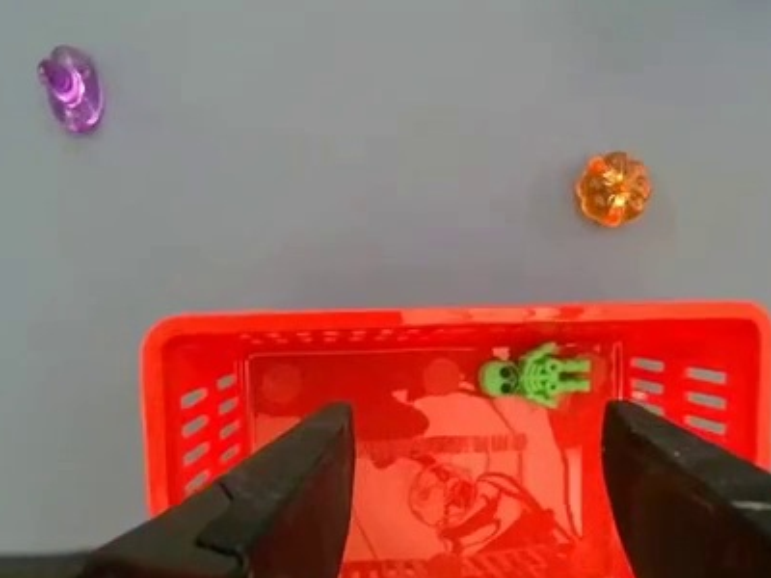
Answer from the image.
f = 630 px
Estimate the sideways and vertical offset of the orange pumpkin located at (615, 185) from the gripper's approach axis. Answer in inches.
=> Right by 2.0 inches, up by 1.1 inches.
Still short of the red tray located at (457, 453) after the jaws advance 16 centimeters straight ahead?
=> No.
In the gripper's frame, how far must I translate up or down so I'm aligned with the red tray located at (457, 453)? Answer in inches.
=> Down by 2.2 inches.
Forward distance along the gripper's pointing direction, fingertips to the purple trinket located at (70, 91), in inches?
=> 3.7 inches.
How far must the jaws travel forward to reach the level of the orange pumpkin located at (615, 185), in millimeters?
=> 109 millimeters.
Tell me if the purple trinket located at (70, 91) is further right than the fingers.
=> No.
